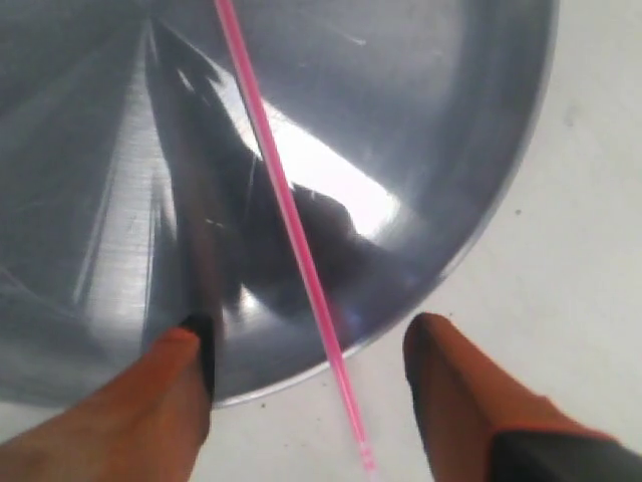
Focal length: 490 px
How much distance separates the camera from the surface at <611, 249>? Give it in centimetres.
19 centimetres

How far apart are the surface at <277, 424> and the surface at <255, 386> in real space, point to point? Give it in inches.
1 inch

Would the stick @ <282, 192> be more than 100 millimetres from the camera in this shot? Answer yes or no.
yes

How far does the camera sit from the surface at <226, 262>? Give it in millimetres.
170 millimetres

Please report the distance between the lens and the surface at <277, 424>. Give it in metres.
0.18 metres

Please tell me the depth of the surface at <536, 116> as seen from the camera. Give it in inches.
7 inches

